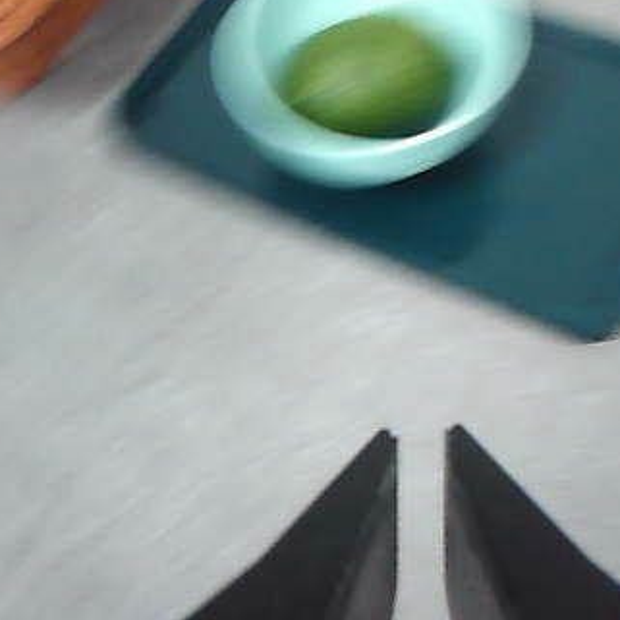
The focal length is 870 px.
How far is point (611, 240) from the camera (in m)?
0.384
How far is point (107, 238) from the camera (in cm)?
39.4
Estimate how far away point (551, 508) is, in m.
0.330
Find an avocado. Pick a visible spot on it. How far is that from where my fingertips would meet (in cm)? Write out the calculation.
Where the fingertips would meet: pixel (424, 457), depth ≈ 12.3 cm
Avocado: pixel (367, 76), depth ≈ 36.6 cm
Ahead = object depth - fingertip depth = 36.6 - 12.3 = 24.3 cm
Right of the fingertips ≈ -2.2 cm
Down from the fingertips ≈ -10.2 cm
Total distance = √(ahead² + right² + down²) = √(24.3² + (-2.2)² + (-10.2)²) = 26.4 cm
